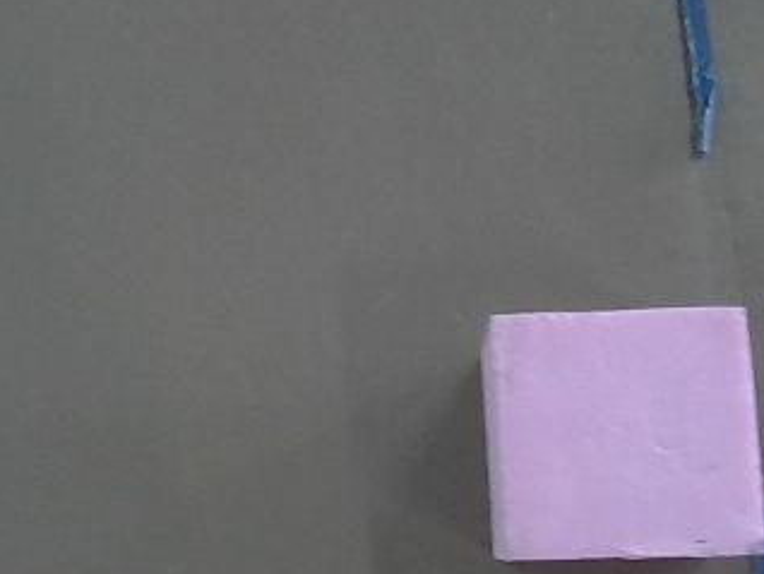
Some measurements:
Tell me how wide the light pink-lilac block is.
6.4cm
